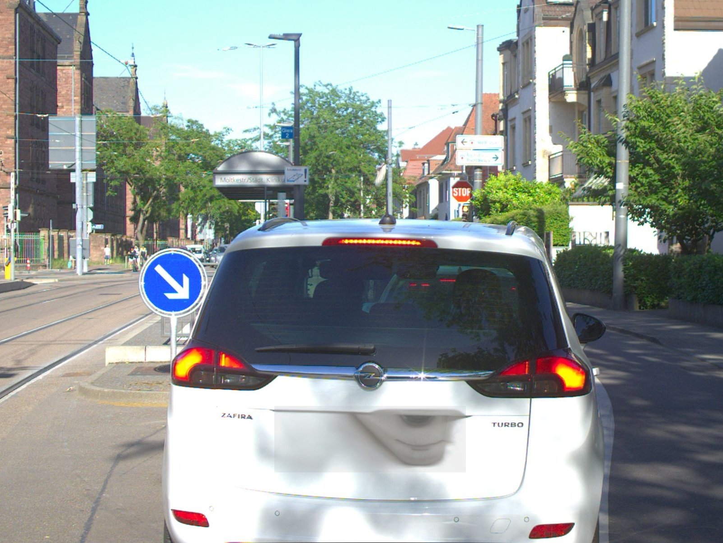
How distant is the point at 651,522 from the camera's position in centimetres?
893

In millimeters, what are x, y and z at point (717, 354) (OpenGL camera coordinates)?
(5206, -1196, -22652)

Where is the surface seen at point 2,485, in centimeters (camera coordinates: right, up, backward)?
(-227, -135, -981)

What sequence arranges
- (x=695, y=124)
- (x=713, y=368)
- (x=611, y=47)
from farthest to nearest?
(x=611, y=47), (x=695, y=124), (x=713, y=368)

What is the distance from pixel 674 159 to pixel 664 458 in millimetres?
23697

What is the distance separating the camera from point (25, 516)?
8682mm

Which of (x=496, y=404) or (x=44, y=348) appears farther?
(x=44, y=348)

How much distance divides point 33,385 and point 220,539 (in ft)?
37.0

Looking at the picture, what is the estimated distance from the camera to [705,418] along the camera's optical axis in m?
14.3

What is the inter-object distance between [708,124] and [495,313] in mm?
30233

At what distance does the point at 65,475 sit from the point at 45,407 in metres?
4.27

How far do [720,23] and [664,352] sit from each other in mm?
28966

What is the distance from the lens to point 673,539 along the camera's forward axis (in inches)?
329

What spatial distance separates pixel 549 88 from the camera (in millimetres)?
67244

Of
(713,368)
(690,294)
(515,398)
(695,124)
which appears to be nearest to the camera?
(515,398)

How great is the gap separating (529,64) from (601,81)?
1080 centimetres

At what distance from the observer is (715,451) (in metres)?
12.0

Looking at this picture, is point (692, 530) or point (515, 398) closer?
point (515, 398)

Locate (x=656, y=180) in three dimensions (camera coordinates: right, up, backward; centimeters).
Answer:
(663, 203, -3472)

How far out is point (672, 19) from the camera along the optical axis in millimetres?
50413

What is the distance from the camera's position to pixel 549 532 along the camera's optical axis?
5774 millimetres

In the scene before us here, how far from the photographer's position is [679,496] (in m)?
9.93

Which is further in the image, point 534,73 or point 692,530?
point 534,73
